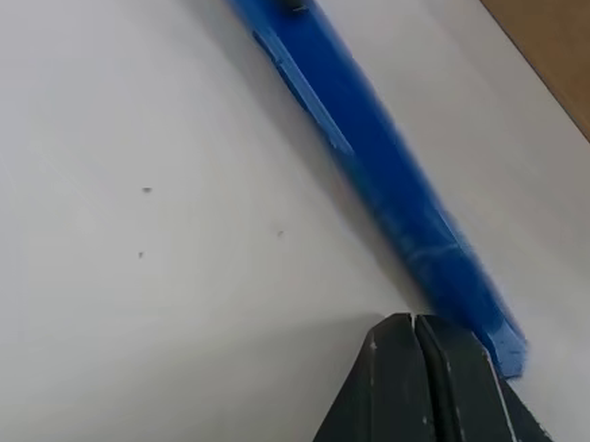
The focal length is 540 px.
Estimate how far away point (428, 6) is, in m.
0.14
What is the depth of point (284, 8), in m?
0.10
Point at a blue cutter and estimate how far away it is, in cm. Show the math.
Location: (273, 2)
Endpoints: (353, 183), (405, 148)
Size in the image = √((405 - 353)² + (183 - 148)²) = 63 px
Actual size ≈ 1.2 cm
Depth = focal length · actual size / size in the image = 540 · 1.2 / 63 = 10.3 cm
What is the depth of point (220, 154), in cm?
9.4
